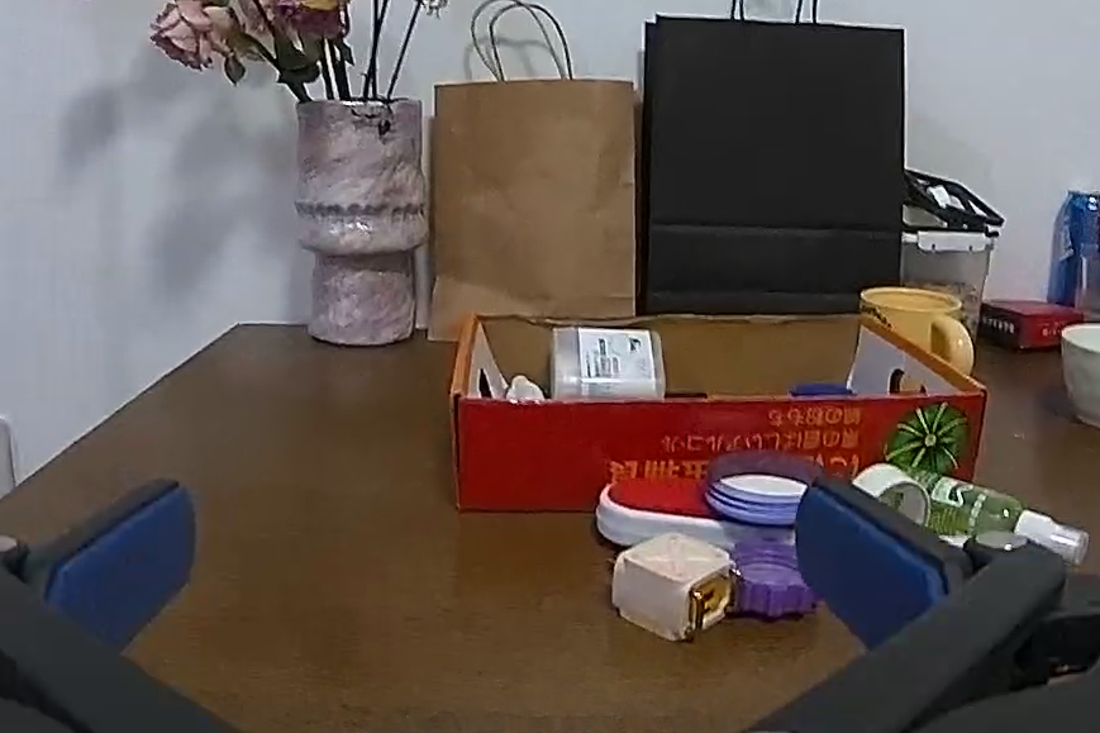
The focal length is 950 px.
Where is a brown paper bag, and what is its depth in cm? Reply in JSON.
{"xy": [534, 160], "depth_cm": 94.9}
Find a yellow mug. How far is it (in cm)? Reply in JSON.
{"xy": [928, 314], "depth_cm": 75.6}
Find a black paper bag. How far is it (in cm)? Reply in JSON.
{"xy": [772, 125], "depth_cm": 87.8}
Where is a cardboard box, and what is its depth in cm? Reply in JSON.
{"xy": [731, 371], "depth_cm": 76.1}
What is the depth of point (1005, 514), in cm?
45.5
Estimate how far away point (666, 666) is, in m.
0.380
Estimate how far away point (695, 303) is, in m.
0.904
